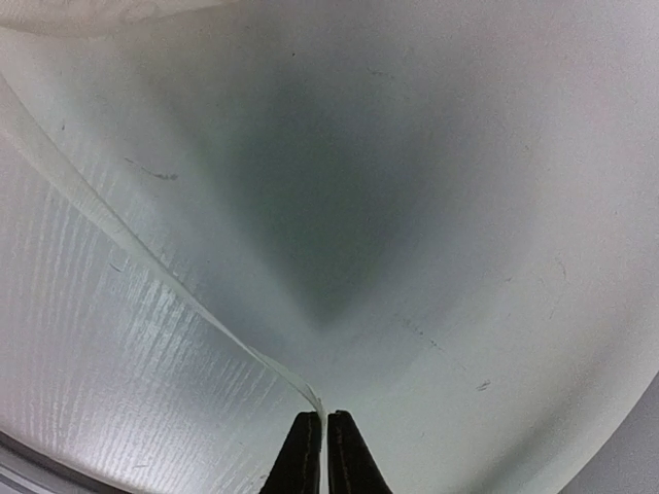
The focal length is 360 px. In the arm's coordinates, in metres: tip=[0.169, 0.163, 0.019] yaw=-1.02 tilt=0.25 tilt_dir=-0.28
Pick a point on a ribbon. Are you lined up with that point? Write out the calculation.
Ribbon: pixel (153, 268)
Spot straight below the gripper: (313, 371)
Offset right in the image ~ -0.048 m
Offset up in the image ~ 0.042 m
Image right, in the arm's axes = (cos(yaw), sin(yaw)) = (cos(-1.02), sin(-1.02)) = (0.523, -0.852)
Image up, in the arm's axes = (-sin(yaw), cos(yaw)) = (0.852, 0.523)
Move = offset right * image right + offset up * image up = -0.048 * (0.523, -0.852) + 0.042 * (0.852, 0.523) = (0.011, 0.063) m
Target = tip + move = (0.169, 0.163) + (0.011, 0.063) = (0.180, 0.226) m
Distance to move = sqrt(0.011**2 + 0.063**2) = 0.064 m
Lined up (within 0.02 m)? 0.064 >= 0.02, so no
